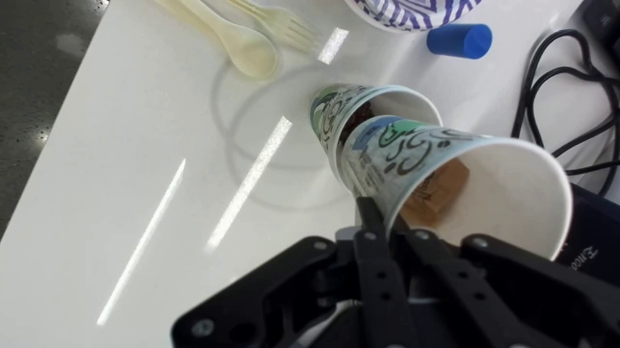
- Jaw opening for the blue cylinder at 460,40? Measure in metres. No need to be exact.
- Roughly 0.03 metres
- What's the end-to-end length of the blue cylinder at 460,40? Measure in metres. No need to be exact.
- Roughly 0.06 metres
